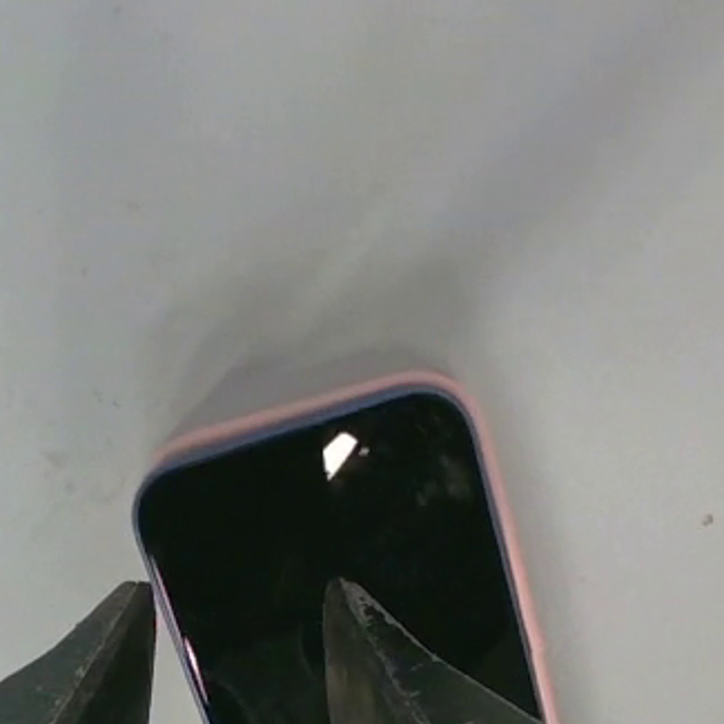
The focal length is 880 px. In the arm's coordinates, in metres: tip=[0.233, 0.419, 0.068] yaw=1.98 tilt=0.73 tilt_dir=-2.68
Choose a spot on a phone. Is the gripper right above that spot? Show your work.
Phone: at (364, 484)
Going straight down, the gripper lands at: (243, 547)
Error right in the image ≈ 0.024 m
Error up in the image ≈ 0.013 m
Image right, in the arm's axes = (cos(yaw), sin(yaw)) = (cos(1.98), sin(1.98)) = (-0.398, 0.917)
Image up, in the arm's axes = (-sin(yaw), cos(yaw)) = (-0.917, -0.398)
Move = error right × image right + error up × image up = 0.024 × (-0.398, 0.917) + 0.013 × (-0.917, -0.398) = (-0.021, 0.017) m
Target = tip + move = (0.233, 0.419) + (-0.021, 0.017) = (0.212, 0.436) m
Length of the move = √((-0.021)² + 0.017²) = 0.027 m
Lined up (within 0.02 m)? 0.027 ≥ 0.02, so no
